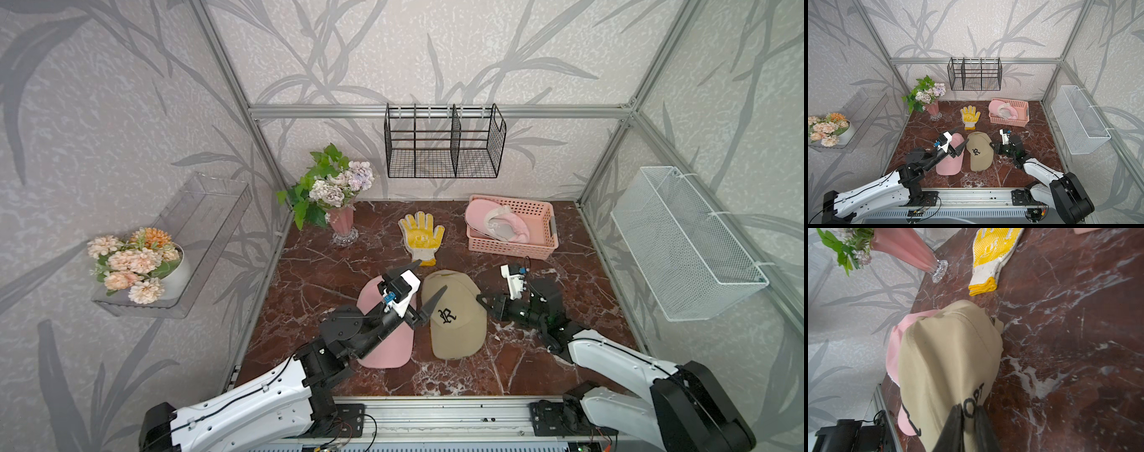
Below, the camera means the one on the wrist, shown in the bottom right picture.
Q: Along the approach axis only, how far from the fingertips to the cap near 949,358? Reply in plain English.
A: The axial distance from the jaws to the cap near 949,358 is 2.3 cm.
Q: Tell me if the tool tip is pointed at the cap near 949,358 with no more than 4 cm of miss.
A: yes
